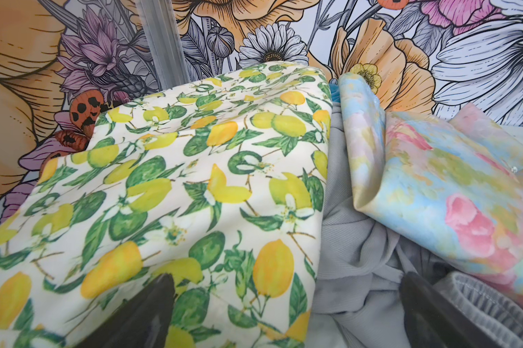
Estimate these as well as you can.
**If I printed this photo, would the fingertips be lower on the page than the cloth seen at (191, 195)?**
yes

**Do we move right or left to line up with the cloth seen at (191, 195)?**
left

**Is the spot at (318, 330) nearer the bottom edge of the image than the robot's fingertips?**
yes

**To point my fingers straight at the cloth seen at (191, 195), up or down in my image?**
up

